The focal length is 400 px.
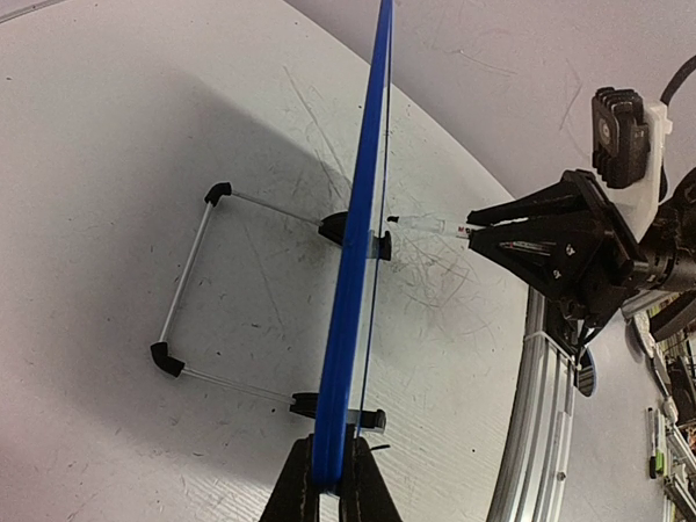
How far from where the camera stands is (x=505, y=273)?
50.4cm

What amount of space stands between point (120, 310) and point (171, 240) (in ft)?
0.222

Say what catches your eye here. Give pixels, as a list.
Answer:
- thin wire stand [186, 276]

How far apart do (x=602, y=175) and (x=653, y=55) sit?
0.460 m

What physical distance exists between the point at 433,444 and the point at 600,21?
23.64 inches

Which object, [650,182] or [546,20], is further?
[546,20]

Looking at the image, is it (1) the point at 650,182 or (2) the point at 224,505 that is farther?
(2) the point at 224,505

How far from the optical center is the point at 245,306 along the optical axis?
0.283 m

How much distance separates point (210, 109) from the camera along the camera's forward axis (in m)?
0.356

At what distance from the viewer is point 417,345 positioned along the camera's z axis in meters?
0.357

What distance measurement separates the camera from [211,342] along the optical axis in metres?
0.256

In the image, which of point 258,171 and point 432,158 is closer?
point 258,171

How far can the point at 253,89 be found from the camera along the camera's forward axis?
404 mm

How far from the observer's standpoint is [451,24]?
0.525 metres

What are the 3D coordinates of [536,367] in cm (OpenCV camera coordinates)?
(22.9, 12.9, 43.2)

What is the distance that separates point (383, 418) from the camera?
285 mm

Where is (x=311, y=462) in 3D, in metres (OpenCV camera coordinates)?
(-0.008, 0.044, 0.079)
